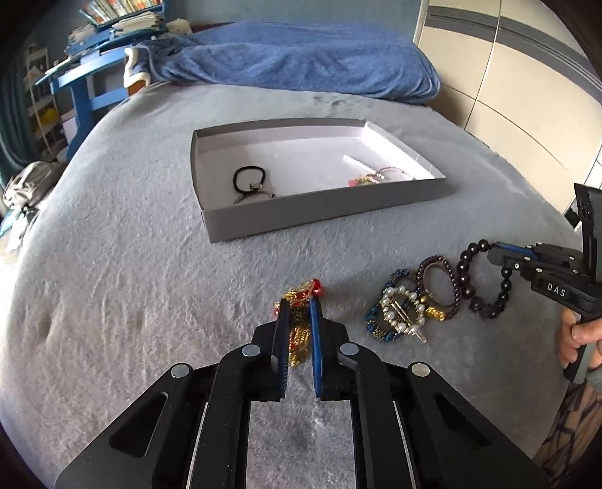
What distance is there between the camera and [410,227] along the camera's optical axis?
0.231 m

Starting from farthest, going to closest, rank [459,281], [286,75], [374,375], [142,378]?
[286,75] → [459,281] → [142,378] → [374,375]

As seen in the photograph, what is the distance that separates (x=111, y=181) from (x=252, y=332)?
10.69 inches

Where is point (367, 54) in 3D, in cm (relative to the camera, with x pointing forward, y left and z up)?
(73.2, -29.3, 86.4)

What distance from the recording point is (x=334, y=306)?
0.530ft

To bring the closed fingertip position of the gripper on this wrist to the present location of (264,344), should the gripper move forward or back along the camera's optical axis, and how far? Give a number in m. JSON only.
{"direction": "back", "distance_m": 0.046}

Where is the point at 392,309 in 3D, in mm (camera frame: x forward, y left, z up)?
(152, -65, -43)

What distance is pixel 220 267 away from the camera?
6.74 inches

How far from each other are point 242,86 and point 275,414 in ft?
2.961

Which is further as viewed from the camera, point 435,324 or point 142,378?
point 435,324

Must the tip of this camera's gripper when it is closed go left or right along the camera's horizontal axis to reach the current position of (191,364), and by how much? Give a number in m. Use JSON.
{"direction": "left", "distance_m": 0.068}

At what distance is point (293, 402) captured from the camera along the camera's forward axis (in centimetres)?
11.3

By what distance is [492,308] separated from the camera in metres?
0.158

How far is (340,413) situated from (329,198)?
0.537 feet

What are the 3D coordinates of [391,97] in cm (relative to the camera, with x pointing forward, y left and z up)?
(79.5, -39.0, 65.6)

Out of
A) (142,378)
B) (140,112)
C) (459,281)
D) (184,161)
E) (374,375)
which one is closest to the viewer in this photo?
(374,375)

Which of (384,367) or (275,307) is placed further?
(275,307)

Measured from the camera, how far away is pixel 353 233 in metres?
0.213

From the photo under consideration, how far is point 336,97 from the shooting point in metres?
0.669

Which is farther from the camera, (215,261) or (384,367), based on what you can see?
(215,261)

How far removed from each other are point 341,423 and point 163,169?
0.323 m

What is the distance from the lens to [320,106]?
50.7 centimetres

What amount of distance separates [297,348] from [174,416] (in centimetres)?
9.2

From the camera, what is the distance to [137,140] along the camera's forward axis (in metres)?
0.306

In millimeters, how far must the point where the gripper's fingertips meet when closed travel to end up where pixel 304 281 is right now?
43

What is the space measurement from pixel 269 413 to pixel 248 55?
1.040 m

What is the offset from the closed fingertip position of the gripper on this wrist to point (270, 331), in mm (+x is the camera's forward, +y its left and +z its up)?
(-38, 13, 0)
